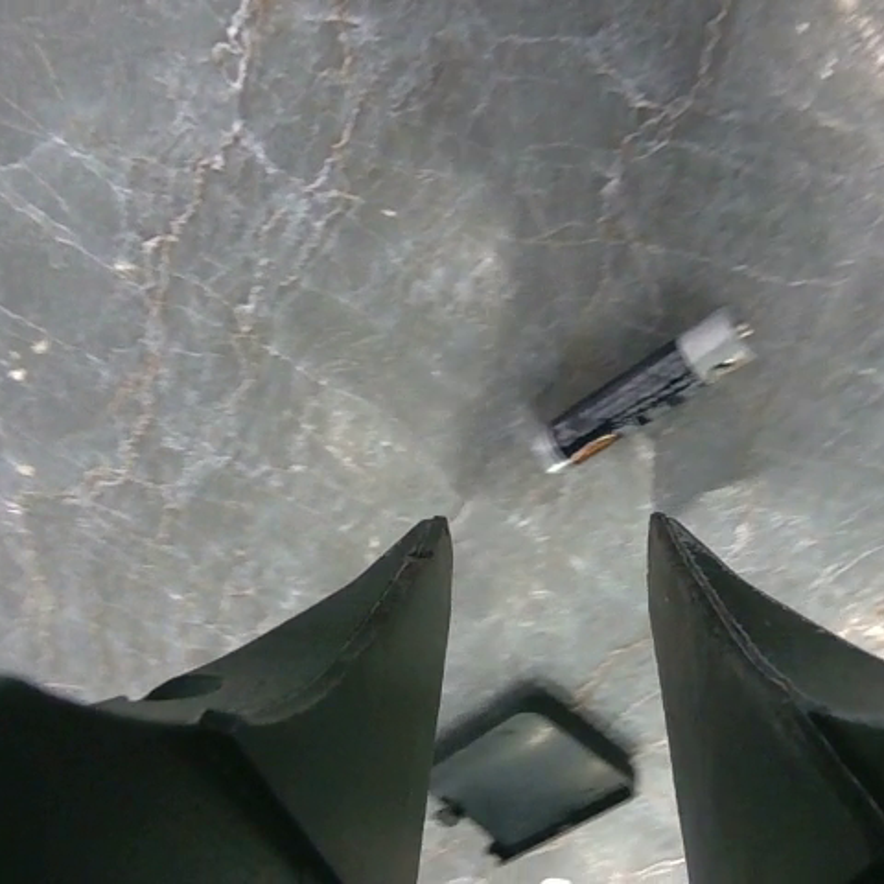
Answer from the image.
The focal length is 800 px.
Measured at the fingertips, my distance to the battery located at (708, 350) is 2 in.
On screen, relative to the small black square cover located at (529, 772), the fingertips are higher.
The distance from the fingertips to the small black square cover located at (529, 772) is 3 in.
